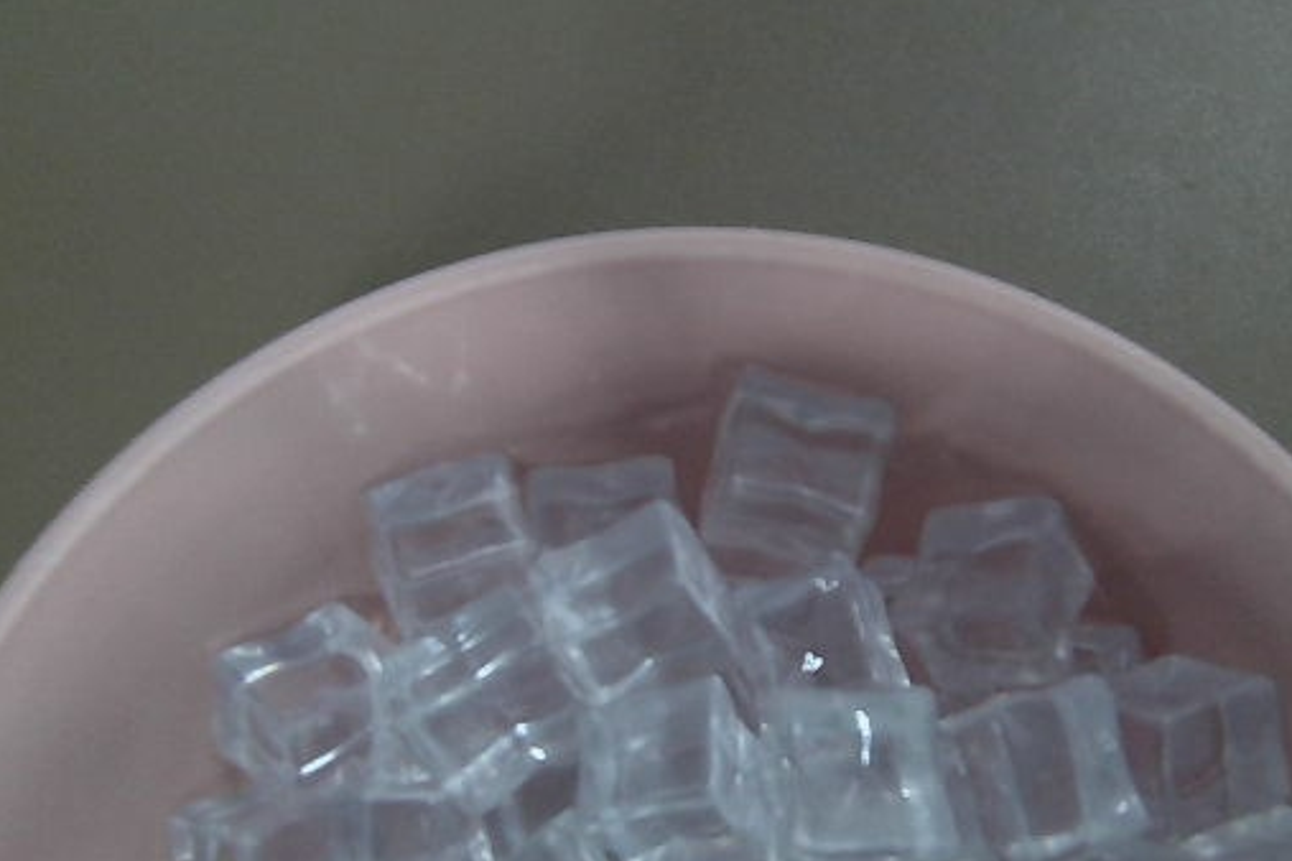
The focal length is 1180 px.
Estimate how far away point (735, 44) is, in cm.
24.7
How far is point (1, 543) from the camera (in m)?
0.248
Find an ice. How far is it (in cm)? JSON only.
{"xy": [798, 464], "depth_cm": 17.5}
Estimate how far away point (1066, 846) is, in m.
0.165
